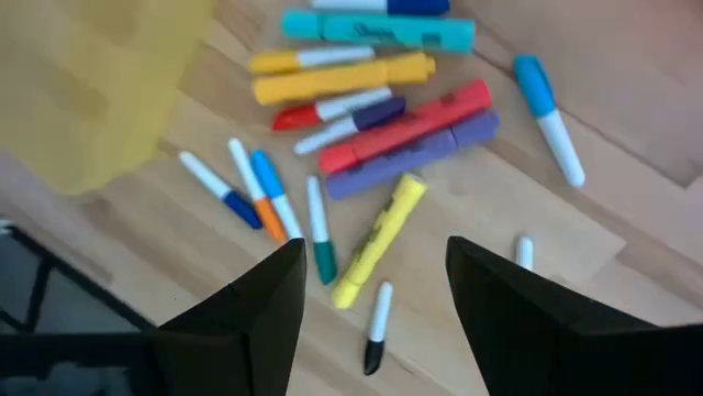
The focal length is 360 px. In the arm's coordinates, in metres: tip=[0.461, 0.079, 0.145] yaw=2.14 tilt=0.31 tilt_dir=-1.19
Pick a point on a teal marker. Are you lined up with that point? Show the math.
Teal marker: at (379, 31)
Spot straight below the gripper: (428, 164)
Gap right in the picture ≈ -0.035 m
Gap up in the picture ≈ 0.081 m
Picture right, in the arm's axes = (cos(yaw), sin(yaw)) = (cos(2.14), sin(2.14)) = (-0.539, 0.842)
Picture up, in the arm's axes = (-sin(yaw), cos(yaw)) = (-0.842, -0.539)
Move = gap right × picture right + gap up × picture up = -0.035 × (-0.539, 0.842) + 0.081 × (-0.842, -0.539) = (-0.049, -0.073) m
Goal = tip + move = (0.461, 0.079) + (-0.049, -0.073) = (0.412, 0.006) m
Distance to move = √((-0.049)² + (-0.073)²) = 0.088 m
Lined up (within 0.02 m)? 0.088 ≥ 0.02, so no
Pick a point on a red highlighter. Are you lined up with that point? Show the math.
Red highlighter: at (408, 125)
Spot straight below the gripper: (428, 164)
Gap right in the picture ≈ -0.014 m
Gap up in the picture ≈ 0.024 m
Picture right, in the arm's axes = (cos(yaw), sin(yaw)) = (cos(2.14), sin(2.14)) = (-0.539, 0.842)
Picture up, in the arm's axes = (-sin(yaw), cos(yaw)) = (-0.842, -0.539)
Move = gap right × picture right + gap up × picture up = -0.014 × (-0.539, 0.842) + 0.024 × (-0.842, -0.539) = (-0.013, -0.025) m
Goal = tip + move = (0.461, 0.079) + (-0.013, -0.025) = (0.448, 0.054) m
Distance to move = √((-0.013)² + (-0.025)²) = 0.028 m
Lined up (within 0.02 m)? 0.028 ≥ 0.02, so no
